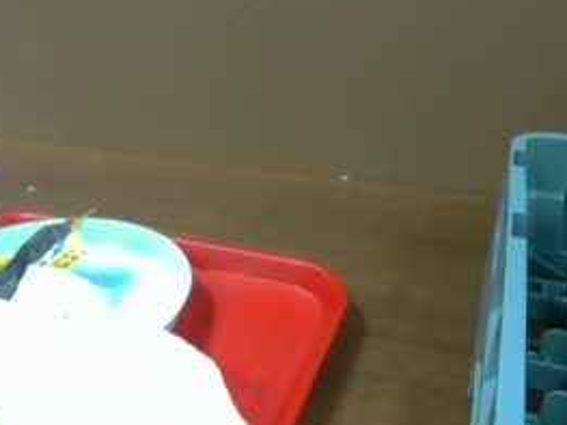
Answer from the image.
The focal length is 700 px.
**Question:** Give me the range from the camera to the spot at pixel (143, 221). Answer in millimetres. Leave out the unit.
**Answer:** 570

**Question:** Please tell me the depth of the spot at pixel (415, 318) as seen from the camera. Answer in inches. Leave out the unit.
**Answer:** 17.7

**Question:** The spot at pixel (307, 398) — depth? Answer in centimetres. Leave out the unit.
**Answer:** 36.9

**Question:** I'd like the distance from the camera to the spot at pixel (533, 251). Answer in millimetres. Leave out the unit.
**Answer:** 485

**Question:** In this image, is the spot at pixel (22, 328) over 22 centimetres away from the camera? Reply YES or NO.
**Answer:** YES

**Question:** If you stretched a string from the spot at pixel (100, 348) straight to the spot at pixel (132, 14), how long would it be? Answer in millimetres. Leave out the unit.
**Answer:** 399

